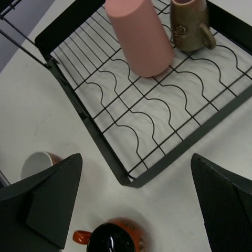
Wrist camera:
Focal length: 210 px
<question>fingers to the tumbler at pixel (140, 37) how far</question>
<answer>20.3 cm</answer>
